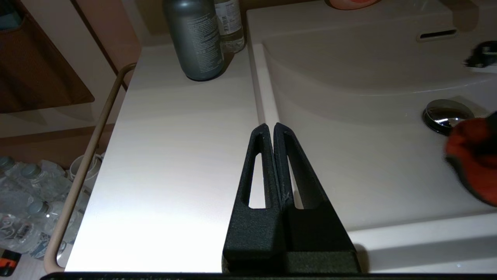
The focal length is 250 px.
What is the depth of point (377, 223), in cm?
30.8
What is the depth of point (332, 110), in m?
0.43
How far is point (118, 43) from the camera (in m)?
0.55
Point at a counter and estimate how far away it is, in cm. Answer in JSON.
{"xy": [174, 155], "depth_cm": 33.9}
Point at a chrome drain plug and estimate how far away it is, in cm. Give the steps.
Pixel: (446, 114)
Edge pixels: (427, 126), (462, 103)
Span in pixels = sqrt((462 - 427)^2 + (126 - 103)^2) = 42 px
True span: about 7.1 cm
Depth = focal length * true span / span in pixels = 250 * 7.1 / 42 = 42.3 cm
